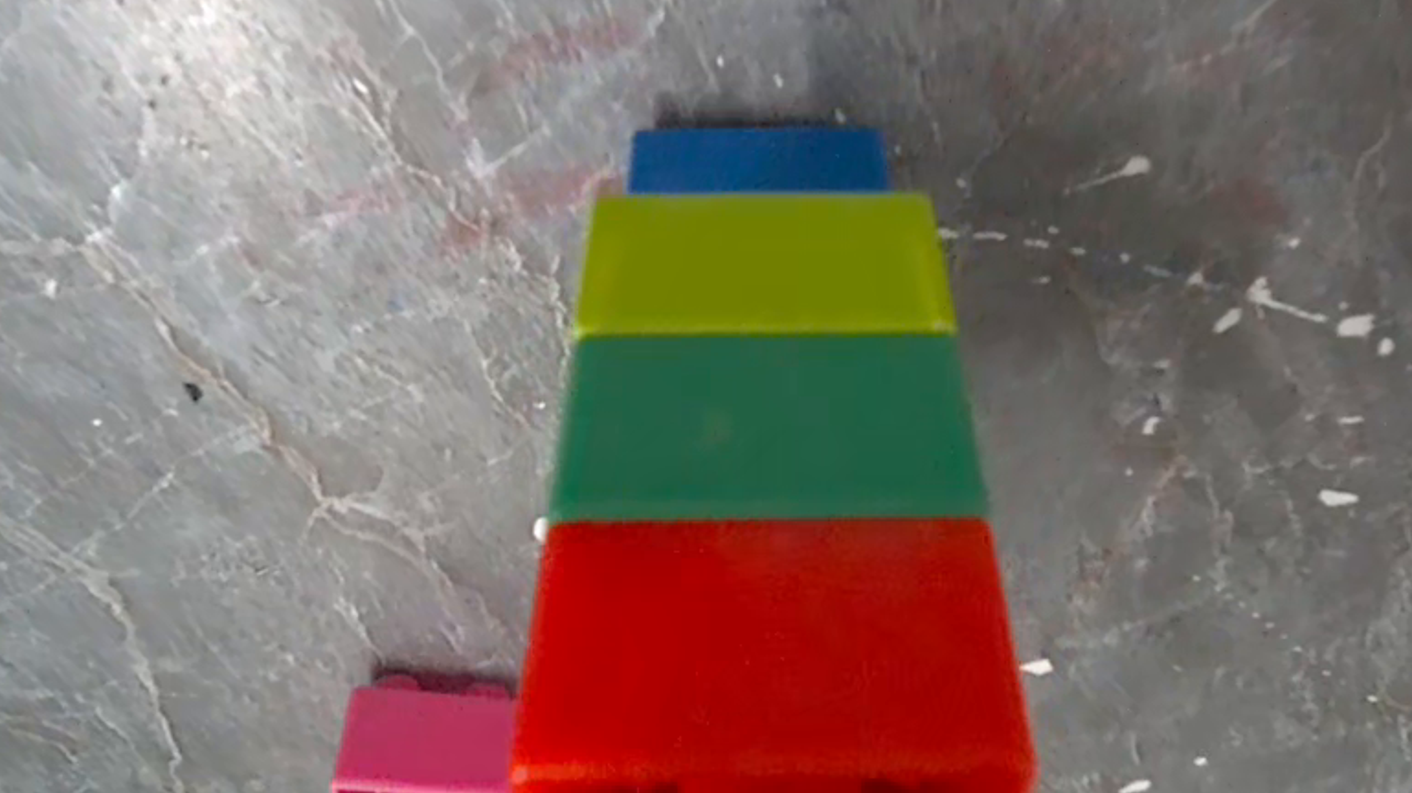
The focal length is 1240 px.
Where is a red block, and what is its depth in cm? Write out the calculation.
Pixel: (766, 705)
Edge pixels: (516, 723), (1022, 714)
Span in pixels = sqrt((1022 - 516)^2 + (723 - 714)^2) = 506 px
Actual span ≈ 3.2 cm
Distance = focal length * actual span / span in pixels = 1240 * 3.2 / 506 = 7.8 cm
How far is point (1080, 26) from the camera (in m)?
0.152
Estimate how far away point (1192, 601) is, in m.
0.225
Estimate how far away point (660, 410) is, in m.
0.096
